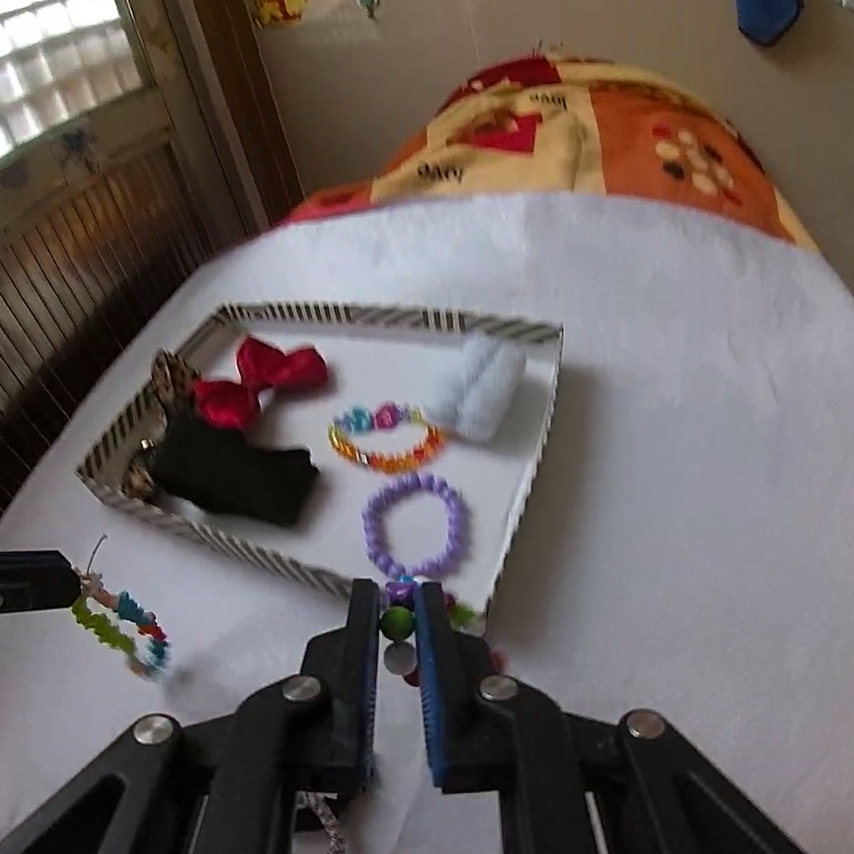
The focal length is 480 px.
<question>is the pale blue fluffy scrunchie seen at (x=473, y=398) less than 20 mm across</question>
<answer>no</answer>
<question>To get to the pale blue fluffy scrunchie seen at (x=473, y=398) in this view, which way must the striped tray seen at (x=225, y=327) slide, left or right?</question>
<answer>right</answer>
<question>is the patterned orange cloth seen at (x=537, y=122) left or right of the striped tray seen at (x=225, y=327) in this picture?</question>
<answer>right</answer>
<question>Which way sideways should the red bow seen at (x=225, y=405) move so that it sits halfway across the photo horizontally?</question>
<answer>right</answer>
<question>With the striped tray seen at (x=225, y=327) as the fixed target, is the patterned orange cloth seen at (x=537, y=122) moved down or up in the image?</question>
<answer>down</answer>
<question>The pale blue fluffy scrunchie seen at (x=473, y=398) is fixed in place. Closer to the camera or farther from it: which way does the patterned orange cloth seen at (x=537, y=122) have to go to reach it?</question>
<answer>closer</answer>
